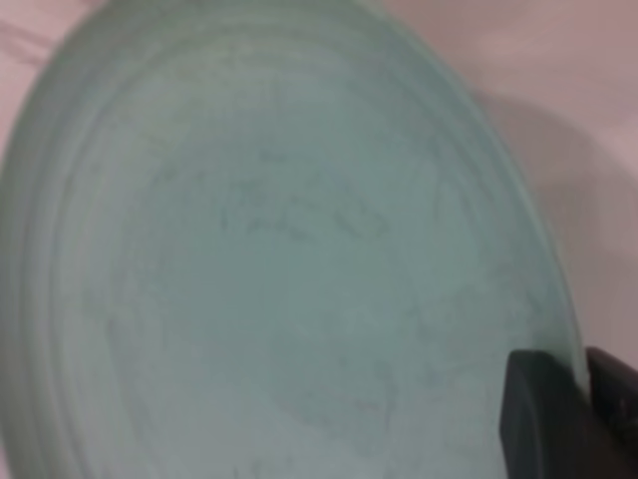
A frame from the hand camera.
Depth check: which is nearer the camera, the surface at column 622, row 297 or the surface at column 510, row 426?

The surface at column 510, row 426.

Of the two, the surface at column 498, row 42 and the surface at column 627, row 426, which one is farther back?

The surface at column 498, row 42.

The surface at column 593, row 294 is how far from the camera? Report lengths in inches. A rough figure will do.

9 in.

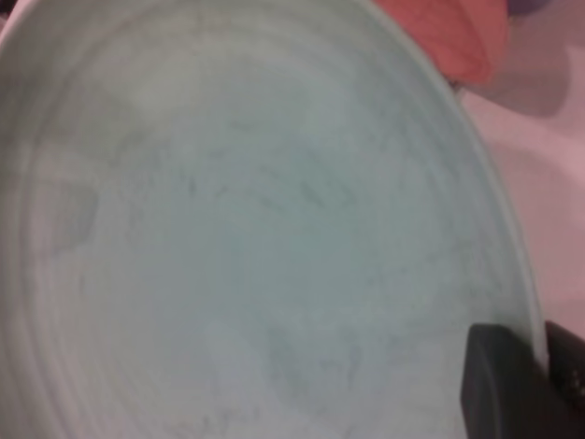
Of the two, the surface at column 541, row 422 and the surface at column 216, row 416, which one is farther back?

The surface at column 216, row 416.

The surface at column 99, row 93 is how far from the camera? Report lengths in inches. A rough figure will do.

8 in.

